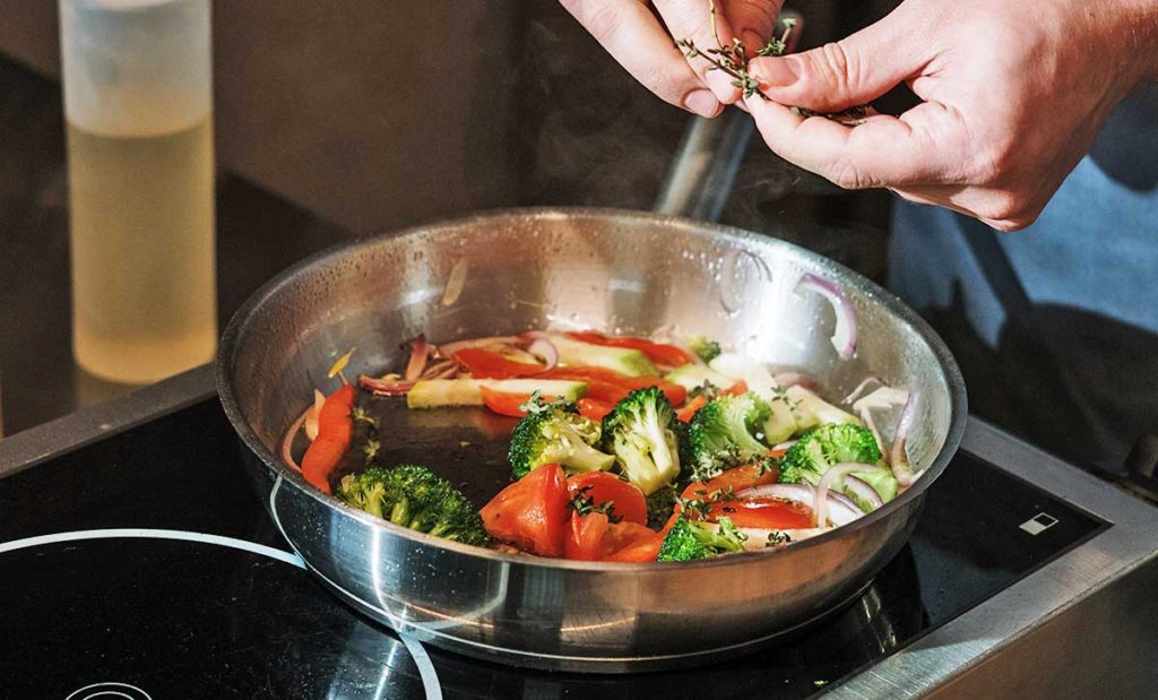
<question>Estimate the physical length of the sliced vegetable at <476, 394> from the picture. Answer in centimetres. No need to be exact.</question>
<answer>7</answer>
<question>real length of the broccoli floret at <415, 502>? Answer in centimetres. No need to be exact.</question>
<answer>5</answer>
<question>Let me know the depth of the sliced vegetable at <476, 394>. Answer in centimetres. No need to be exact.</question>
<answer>82</answer>
